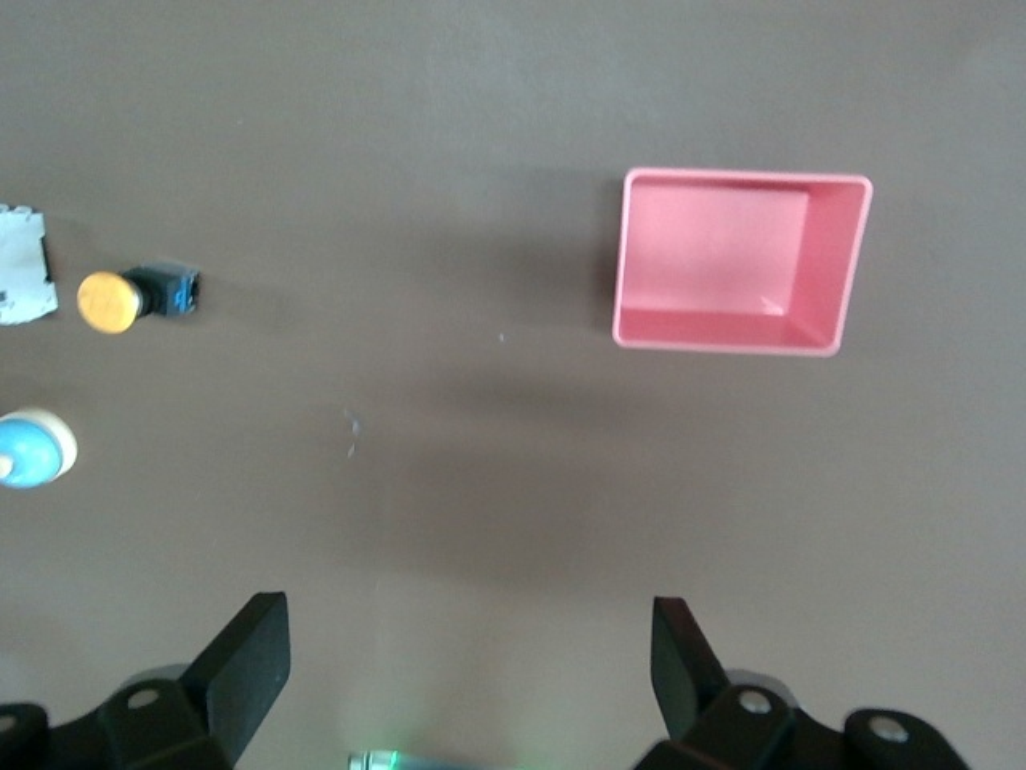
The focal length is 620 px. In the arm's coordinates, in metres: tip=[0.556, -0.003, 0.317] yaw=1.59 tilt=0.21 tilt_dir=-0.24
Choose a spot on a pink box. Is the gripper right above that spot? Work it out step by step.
Pink box: pixel (739, 260)
Going straight down, the gripper lands at: (521, 330)
Offset right in the picture ≈ 0.158 m
Offset up in the picture ≈ 0.052 m
Picture right, in the arm's axes = (cos(yaw), sin(yaw)) = (cos(1.59), sin(1.59)) = (-0.019, 1.000)
Picture up, in the arm's axes = (-sin(yaw), cos(yaw)) = (-1.000, -0.019)
Move = offset right × picture right + offset up × picture up = 0.158 × (-0.019, 1.000) + 0.052 × (-1.000, -0.019) = (-0.055, 0.157) m
Target = tip + move = (0.556, -0.003) + (-0.055, 0.157) = (0.501, 0.154) m
Length of the move = √((-0.055)² + 0.157²) = 0.166 m
Lined up (within 0.02 m)? 0.166 ≥ 0.02, so no
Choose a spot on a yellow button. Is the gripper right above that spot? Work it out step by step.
Yellow button: pixel (108, 297)
Going straight down, the gripper lands at: (521, 330)
Offset right in the picture ≈ -0.262 m
Offset up in the picture ≈ 0.042 m
Picture right, in the arm's axes = (cos(yaw), sin(yaw)) = (cos(1.59), sin(1.59)) = (-0.019, 1.000)
Picture up, in the arm's axes = (-sin(yaw), cos(yaw)) = (-1.000, -0.019)
Move = offset right × picture right + offset up × picture up = -0.262 × (-0.019, 1.000) + 0.042 × (-1.000, -0.019) = (-0.037, -0.263) m
Target = tip + move = (0.556, -0.003) + (-0.037, -0.263) = (0.519, -0.266) m
Length of the move = √((-0.037)² + (-0.263)²) = 0.266 m
Lined up (within 0.02 m)? 0.266 ≥ 0.02, so no
